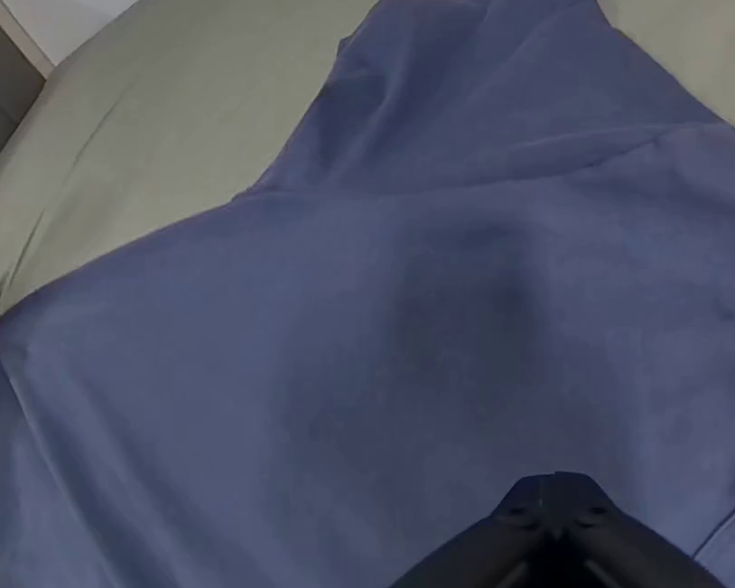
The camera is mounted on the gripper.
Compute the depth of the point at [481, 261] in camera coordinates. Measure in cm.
Approximately 18.6 cm.
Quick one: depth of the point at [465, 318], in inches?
Approximately 7.1 in.
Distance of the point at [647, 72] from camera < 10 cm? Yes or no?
No.
